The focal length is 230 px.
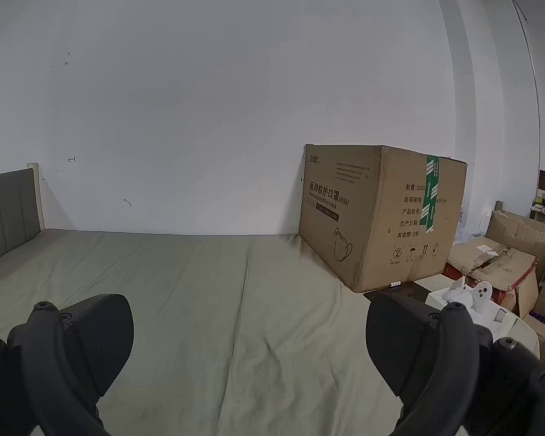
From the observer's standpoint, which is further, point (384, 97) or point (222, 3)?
point (384, 97)

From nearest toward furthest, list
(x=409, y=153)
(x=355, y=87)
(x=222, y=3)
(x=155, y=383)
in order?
(x=155, y=383) < (x=409, y=153) < (x=222, y=3) < (x=355, y=87)

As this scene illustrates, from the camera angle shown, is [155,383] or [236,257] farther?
[236,257]

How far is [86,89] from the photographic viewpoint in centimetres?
78.2

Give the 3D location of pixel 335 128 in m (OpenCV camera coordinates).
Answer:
(0.358, -0.482, 1.184)

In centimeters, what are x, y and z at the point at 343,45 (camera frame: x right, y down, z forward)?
(44.4, -96.8, 104.7)

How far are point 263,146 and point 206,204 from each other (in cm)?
41.4

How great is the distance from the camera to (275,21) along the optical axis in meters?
0.927

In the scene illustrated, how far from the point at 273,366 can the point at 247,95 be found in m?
1.097

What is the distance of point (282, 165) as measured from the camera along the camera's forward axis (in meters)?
1.177

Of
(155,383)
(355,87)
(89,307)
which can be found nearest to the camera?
(89,307)

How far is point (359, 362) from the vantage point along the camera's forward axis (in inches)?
17.82

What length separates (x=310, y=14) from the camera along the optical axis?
0.949 metres

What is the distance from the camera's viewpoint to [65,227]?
3.092ft

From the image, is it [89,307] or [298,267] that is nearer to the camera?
[89,307]

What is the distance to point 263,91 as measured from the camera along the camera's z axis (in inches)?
40.87

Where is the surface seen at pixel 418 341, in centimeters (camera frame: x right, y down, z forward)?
(4.9, 4.2, 6.1)

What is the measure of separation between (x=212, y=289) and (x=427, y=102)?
176.9 cm

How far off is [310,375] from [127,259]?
0.763 metres

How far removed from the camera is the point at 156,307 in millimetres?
568

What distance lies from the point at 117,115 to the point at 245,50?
0.728m

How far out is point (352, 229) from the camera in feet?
2.595

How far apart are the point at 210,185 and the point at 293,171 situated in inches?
17.20
